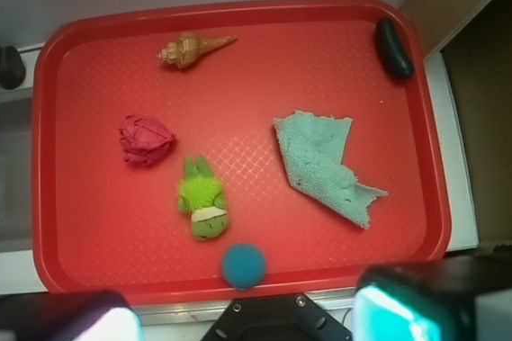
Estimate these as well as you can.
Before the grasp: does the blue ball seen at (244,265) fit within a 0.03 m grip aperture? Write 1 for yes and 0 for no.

0

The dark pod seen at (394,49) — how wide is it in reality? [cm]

2.4 cm.

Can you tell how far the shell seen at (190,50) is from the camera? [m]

0.302 m.

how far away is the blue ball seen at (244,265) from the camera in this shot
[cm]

27.0 cm.

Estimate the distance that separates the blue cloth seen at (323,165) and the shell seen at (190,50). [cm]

18.1 cm.

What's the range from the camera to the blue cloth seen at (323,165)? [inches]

11.3 in.

